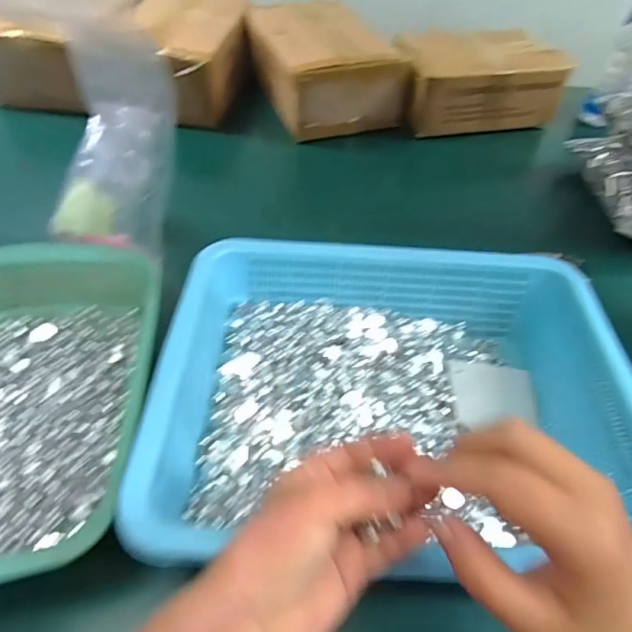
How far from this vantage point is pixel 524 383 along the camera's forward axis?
0.441 m

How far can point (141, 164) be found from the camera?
516 millimetres

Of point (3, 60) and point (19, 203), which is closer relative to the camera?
point (3, 60)

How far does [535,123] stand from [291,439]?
2.605ft

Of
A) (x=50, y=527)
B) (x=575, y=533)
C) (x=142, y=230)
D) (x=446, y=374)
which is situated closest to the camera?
(x=575, y=533)

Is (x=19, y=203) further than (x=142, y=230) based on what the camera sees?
Yes

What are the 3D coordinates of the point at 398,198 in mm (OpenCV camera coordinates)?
(161, -231, 884)

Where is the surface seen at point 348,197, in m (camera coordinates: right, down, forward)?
(0.062, -0.226, 0.861)

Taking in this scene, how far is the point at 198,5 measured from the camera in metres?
0.907

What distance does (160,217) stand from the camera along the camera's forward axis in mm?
540

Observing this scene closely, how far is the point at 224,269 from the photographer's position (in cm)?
44.3

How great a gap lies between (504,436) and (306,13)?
2.856ft

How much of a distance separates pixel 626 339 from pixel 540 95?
46.8 centimetres

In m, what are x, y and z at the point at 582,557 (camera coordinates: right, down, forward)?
(0.101, 0.092, 0.169)

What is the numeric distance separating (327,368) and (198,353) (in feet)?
0.384

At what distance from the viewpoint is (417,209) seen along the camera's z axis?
0.905m

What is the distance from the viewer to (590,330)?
0.385m

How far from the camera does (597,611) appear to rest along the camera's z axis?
6.63 inches

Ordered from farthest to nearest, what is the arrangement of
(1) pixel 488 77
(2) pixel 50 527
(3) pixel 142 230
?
1. (1) pixel 488 77
2. (3) pixel 142 230
3. (2) pixel 50 527

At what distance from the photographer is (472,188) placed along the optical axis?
0.923m

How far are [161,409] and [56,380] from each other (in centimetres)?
16.0

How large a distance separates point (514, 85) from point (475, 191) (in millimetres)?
209
